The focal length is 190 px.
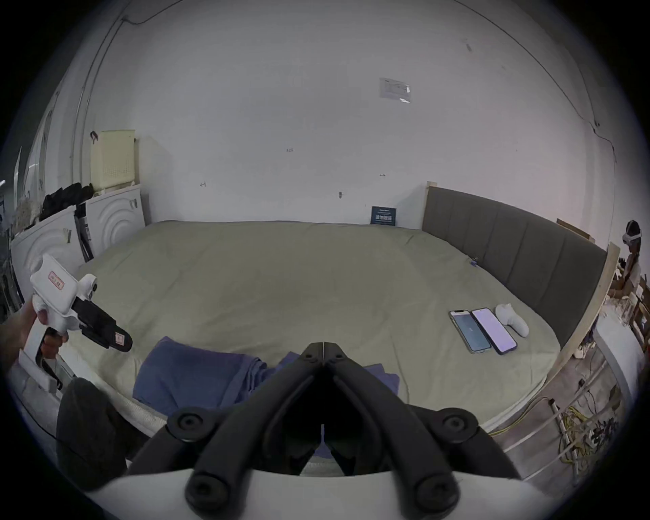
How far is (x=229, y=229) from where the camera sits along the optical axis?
3.287ft

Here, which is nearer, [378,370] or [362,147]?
[378,370]

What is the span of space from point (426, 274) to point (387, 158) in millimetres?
881

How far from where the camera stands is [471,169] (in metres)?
1.110

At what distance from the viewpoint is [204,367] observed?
240 millimetres

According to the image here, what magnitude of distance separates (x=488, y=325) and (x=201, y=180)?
1690mm

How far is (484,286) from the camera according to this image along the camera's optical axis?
0.514 m

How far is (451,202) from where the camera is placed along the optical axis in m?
0.863

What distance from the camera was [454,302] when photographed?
18.55 inches

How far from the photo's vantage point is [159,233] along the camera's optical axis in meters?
0.882

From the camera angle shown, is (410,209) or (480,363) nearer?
(480,363)

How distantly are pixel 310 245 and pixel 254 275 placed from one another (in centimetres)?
31.8

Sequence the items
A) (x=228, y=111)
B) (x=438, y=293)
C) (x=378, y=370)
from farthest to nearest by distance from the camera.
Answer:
(x=228, y=111)
(x=438, y=293)
(x=378, y=370)

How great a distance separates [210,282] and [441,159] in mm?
1540

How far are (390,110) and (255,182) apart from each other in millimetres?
1029

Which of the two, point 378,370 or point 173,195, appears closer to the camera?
point 378,370

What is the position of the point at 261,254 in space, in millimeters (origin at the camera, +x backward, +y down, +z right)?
(-706, -23, -243)

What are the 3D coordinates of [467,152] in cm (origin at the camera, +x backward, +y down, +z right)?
(-105.5, -83.0, 109.1)

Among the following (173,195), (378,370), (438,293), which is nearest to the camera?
(378,370)

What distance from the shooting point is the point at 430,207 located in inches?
42.82

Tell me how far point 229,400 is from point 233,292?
315 millimetres

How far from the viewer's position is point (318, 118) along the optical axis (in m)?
0.997

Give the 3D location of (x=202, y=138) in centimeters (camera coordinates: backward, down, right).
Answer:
(-98.8, -84.7, -85.6)
